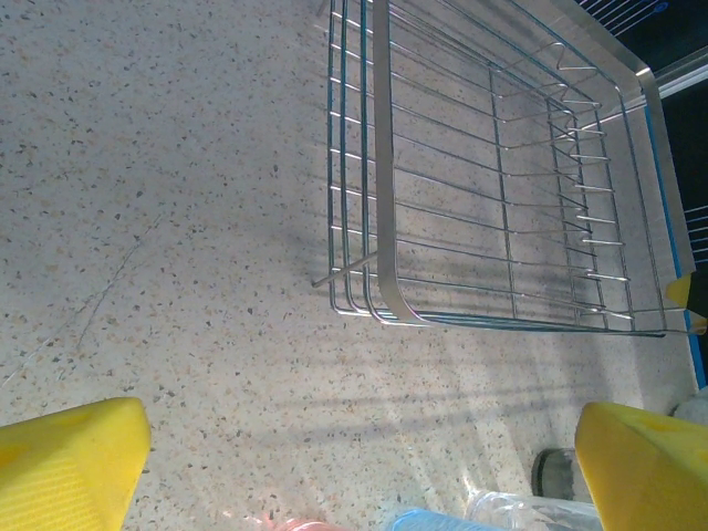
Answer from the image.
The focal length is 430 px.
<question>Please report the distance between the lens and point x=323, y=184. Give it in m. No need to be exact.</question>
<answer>0.33 m</answer>
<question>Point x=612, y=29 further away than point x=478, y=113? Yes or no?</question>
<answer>yes</answer>
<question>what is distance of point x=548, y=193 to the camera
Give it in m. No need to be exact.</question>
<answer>0.52 m</answer>
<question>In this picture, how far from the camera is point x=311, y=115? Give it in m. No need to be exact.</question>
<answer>0.34 m</answer>
